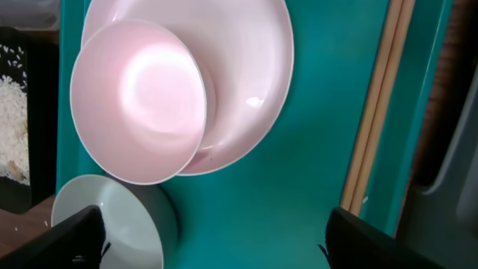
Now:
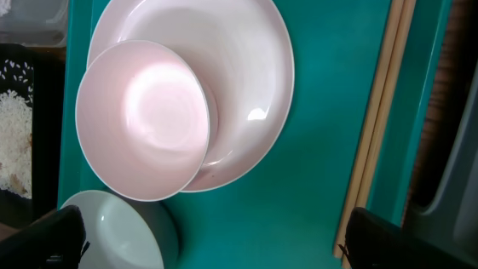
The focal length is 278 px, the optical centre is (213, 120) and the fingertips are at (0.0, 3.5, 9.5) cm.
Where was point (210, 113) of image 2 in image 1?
[208, 98]
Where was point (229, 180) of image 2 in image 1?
[225, 163]
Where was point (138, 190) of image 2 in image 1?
[135, 173]
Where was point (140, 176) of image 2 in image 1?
[137, 160]
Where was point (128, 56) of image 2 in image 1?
[124, 36]
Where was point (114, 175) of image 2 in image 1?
[111, 159]
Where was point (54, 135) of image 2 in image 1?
[50, 120]
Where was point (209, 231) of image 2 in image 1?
[207, 214]
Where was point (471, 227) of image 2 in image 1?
[473, 207]
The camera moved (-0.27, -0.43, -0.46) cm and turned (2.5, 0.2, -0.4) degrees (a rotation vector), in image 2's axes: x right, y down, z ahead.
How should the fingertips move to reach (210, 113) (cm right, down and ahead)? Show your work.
Same point in image 1: (208, 98)
Lens distortion: small
With the camera's turn undone = (208, 98) rotated by (-2.5, -0.2, 0.4) degrees = (207, 110)
Disparity in x = 207 − 210 = -3 px, too small to triangulate
Depth by eye ≈ 20.7 cm
Right of the camera = (x − centre x) × depth ÷ focal length = (210 − 213) × 20.7 ÷ 278 = -0.2 cm
Down from the camera = (y − centre y) × depth ÷ focal length = (113 − 120) × 20.7 ÷ 278 = -0.5 cm
Offset = (right, down, depth) − fingertips = (-0.2, -0.5, 20.7) − (0.0, 3.5, 9.5) = (-0.2, -4.0, 11.2) cm
Would the fingertips close on that exact spot? no
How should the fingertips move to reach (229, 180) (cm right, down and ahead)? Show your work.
Same point in image 1: (225, 163)
Lens distortion: small
With the camera's turn undone = (225, 163) rotated by (-2.5, -0.2, 0.4) degrees = (224, 176)
Disparity in x = 224 − 229 = -5 px, too small to triangulate
Depth by eye ≈ 21.1 cm
Right of the camera = (x − centre x) × depth ÷ focal length = (229 − 213) × 21.1 ÷ 278 = 1.2 cm
Down from the camera = (y − centre y) × depth ÷ focal length = (180 − 120) × 21.1 ÷ 278 = 4.6 cm
Offset = (right, down, depth) − fingertips = (1.2, 4.6, 21.1) − (0.0, 3.5, 9.5) = (1.2, 1.1, 11.6) cm
Would the fingertips close on that exact spot? no
